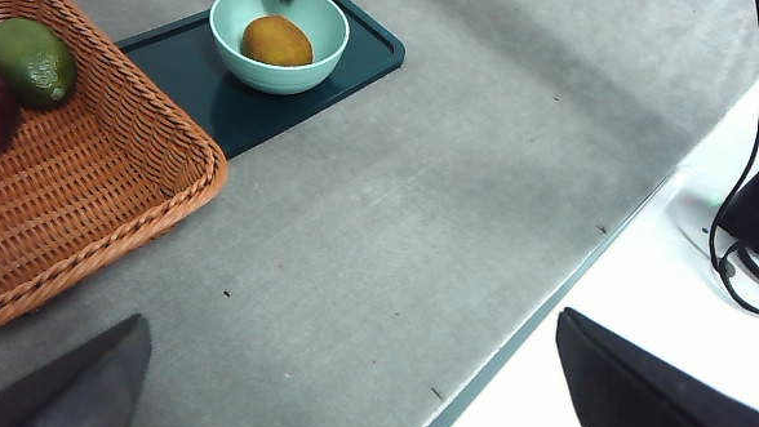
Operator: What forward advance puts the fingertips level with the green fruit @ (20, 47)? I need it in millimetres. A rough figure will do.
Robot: 336 mm.
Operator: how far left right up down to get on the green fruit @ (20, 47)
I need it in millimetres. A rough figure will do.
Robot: Left: 248 mm, up: 15 mm.
